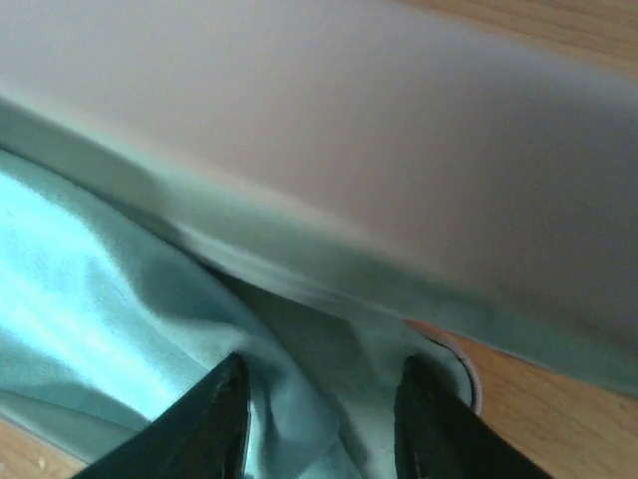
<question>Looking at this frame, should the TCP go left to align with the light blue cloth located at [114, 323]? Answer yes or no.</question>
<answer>yes</answer>
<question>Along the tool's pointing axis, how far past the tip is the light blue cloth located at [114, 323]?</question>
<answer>roughly 9 mm</answer>
